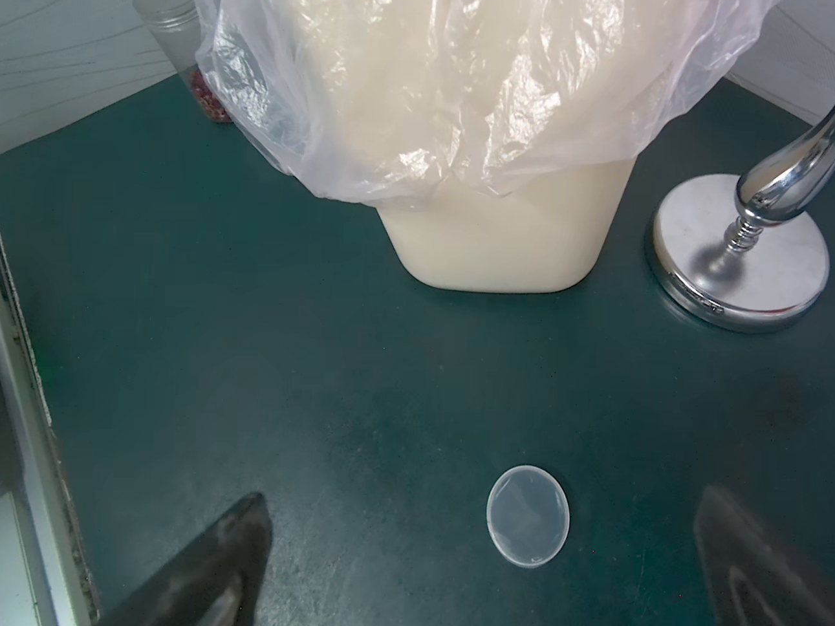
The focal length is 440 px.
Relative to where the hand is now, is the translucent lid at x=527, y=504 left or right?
right

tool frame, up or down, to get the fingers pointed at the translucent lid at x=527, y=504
down

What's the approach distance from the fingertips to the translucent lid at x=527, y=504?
about 14.1cm

